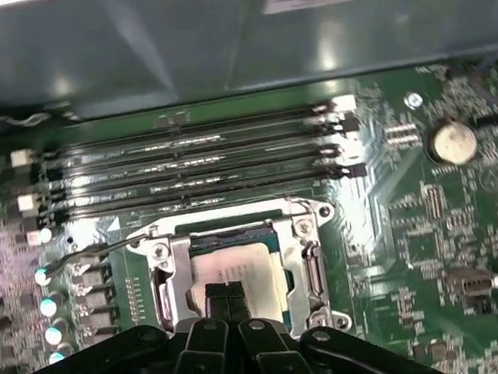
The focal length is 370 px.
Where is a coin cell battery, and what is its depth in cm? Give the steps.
Position in the image: (452, 141)
Edge pixels: (429, 143), (476, 143)
Size in pixels = 476 - 429 = 47 px
Physical size ~ 2.2 cm
Depth = focal length * physical size / size in pixels = 370 * 2.2 / 47 = 17.3 cm
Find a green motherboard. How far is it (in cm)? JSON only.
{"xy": [393, 234], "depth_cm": 18.2}
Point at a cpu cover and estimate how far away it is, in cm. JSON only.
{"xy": [170, 282], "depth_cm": 17.4}
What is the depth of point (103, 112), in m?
0.178
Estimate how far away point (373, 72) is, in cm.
18.1
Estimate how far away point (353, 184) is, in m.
0.182
